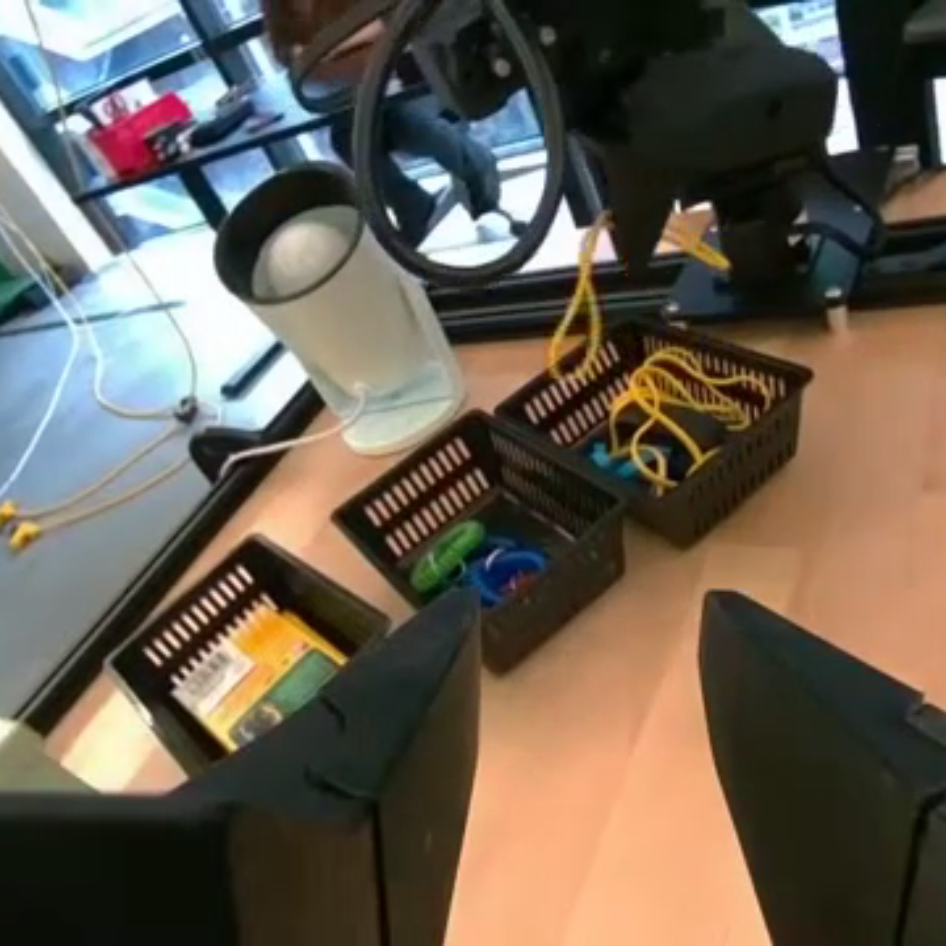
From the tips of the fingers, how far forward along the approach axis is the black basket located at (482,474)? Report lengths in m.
0.411 metres.
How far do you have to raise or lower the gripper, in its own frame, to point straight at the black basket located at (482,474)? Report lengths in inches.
Down 4.9 inches.
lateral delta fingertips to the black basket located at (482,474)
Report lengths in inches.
Left 1.1 inches.
